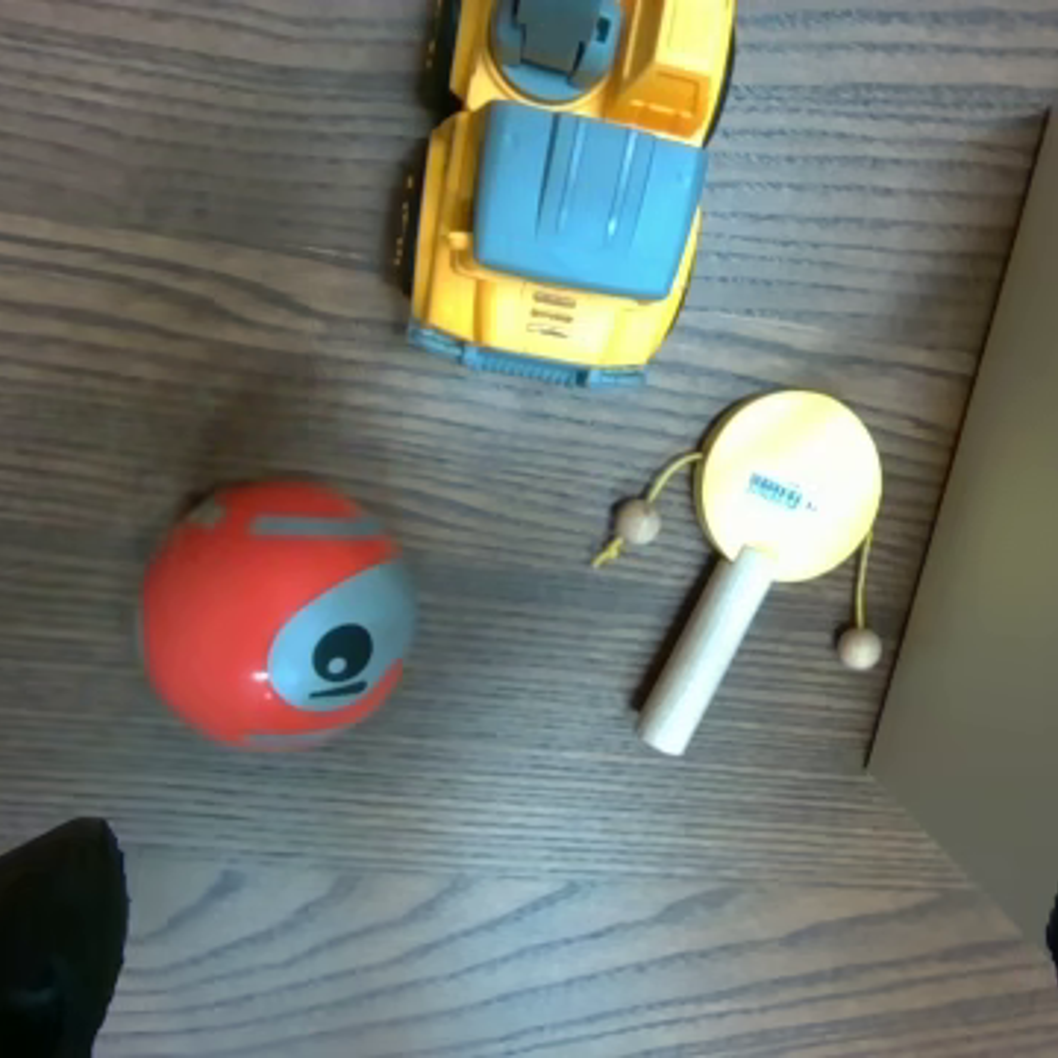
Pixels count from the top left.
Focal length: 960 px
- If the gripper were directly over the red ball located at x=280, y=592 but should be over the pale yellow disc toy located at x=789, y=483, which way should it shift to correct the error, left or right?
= right
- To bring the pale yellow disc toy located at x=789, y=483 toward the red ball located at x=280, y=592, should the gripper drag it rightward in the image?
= no
